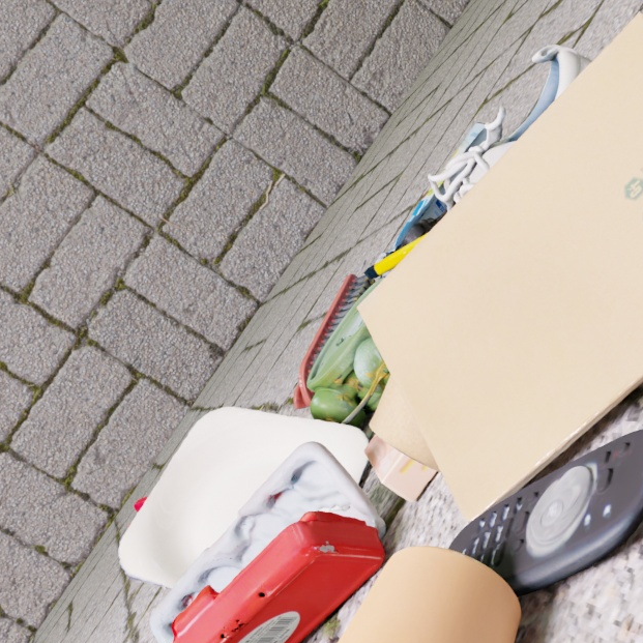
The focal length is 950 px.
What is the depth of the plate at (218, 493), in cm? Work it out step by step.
Opposite edges: (119, 566), (359, 429)
Actual size across the view ≈ 20.8 cm
Size in pixels = √((359 − 119)² + (566 − 429)²) = 276 px
Distance = focal length × actual size ÷ size in pixels = 950 × 20.8 ÷ 276 = 71.6 cm
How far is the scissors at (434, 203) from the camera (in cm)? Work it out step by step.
Opposite edges: (475, 161), (393, 246)
Actual size across the view ≈ 11.1 cm
Size in pixels = √((475 − 393)² + (246 − 161)²) = 118 px
Distance = focal length × actual size ÷ size in pixels = 950 × 11.1 ÷ 118 = 89.4 cm
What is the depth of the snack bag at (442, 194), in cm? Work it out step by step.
Opposite edges: (501, 127), (364, 271)
Actual size across the view ≈ 20.2 cm
Size in pixels = √((501 − 364)² + (271 − 127)²) = 199 px
Distance = focal length × actual size ÷ size in pixels = 950 × 20.2 ÷ 199 = 96.4 cm
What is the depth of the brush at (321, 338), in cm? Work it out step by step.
Opposite edges: (361, 275), (293, 406)
Actual size across the view ≈ 14.4 cm
Size in pixels = √((361 − 293)² + (406 − 275)²) = 148 px
Distance = focal length × actual size ÷ size in pixels = 950 × 14.4 ÷ 148 = 92.4 cm
